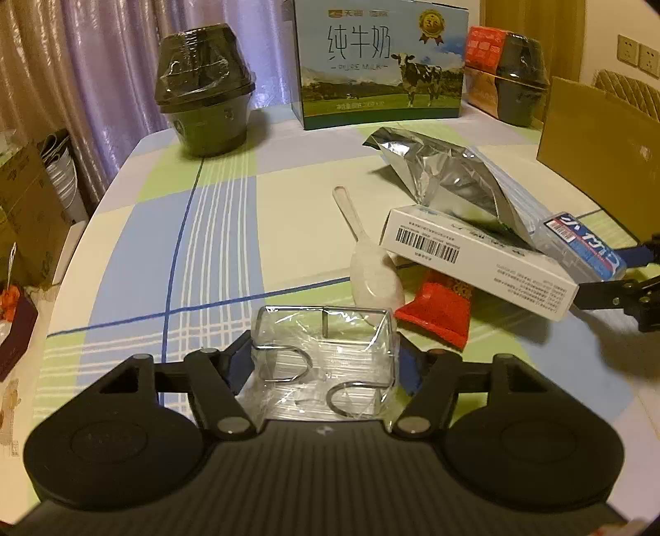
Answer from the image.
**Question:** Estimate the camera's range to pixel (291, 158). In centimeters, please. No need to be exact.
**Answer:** Roughly 35 centimetres.

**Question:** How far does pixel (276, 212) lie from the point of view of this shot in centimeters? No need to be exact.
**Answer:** It's about 27 centimetres away.

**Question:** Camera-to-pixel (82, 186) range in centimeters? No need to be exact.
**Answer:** 104 centimetres, roughly.

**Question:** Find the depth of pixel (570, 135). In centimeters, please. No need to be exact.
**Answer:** Estimated at 28 centimetres.

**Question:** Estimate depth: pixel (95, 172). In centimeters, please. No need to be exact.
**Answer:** 105 centimetres, roughly.

